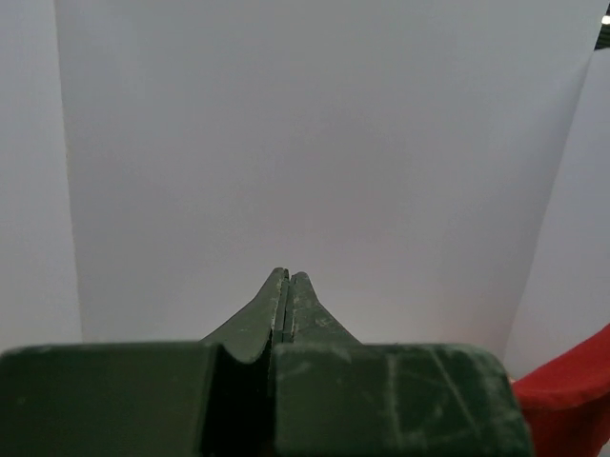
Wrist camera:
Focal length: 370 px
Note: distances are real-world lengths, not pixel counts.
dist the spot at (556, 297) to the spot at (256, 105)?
~92.1 centimetres
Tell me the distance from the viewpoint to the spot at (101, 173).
~73.3 centimetres
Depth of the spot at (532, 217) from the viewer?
~102.7 centimetres
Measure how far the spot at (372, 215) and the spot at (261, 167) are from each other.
~29.3 centimetres
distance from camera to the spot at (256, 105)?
~76.0 centimetres
